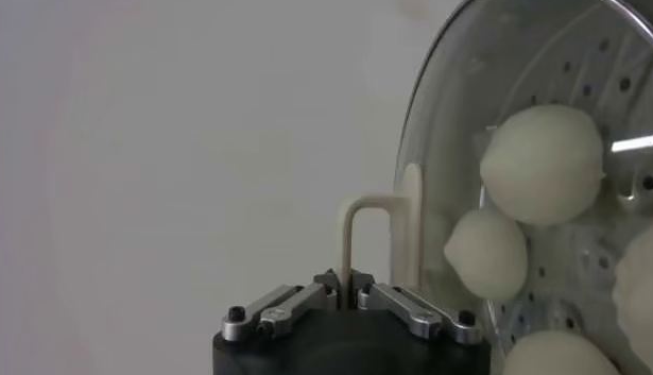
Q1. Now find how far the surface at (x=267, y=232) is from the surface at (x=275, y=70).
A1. 22.3 cm

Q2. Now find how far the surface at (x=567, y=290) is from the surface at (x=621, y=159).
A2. 9.2 cm

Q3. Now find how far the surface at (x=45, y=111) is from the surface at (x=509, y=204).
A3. 57.1 cm

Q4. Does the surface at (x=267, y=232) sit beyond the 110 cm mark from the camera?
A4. nope

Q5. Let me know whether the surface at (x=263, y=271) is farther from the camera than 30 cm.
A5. yep

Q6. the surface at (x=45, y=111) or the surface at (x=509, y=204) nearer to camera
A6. the surface at (x=509, y=204)

